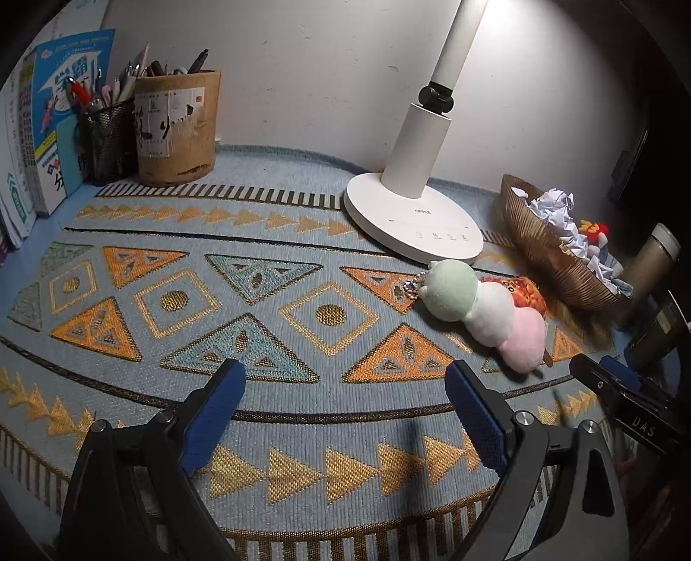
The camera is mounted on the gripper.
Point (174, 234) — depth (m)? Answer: 0.180 m
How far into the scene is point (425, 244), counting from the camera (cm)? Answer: 21.7 cm
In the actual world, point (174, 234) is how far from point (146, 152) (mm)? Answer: 114 mm
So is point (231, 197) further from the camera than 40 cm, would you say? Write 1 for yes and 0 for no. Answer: 0
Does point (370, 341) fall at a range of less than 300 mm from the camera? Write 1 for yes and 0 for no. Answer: 1
